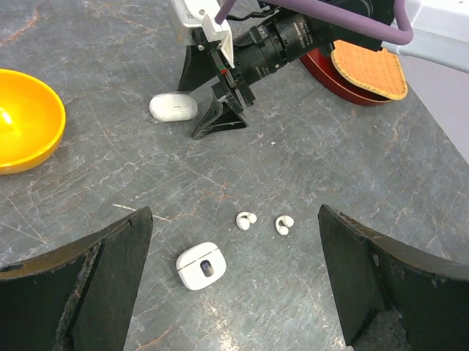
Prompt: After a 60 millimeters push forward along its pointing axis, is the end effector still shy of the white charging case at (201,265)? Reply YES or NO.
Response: NO.

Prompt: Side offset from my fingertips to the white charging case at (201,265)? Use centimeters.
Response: Should be 4.0 centimeters to the left.

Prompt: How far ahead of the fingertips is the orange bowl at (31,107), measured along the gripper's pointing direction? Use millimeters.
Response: 174 millimeters in the pointing direction.

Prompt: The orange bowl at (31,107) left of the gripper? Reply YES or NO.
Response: YES.

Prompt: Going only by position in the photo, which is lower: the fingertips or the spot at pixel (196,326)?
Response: In the photo, the spot at pixel (196,326) appears lower than the fingertips.

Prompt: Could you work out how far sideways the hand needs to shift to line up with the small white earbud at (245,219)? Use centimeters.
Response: 1.0 centimeters to the right.

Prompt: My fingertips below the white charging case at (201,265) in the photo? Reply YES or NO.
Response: NO.

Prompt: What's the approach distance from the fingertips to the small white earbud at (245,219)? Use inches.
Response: 4.5 inches more.

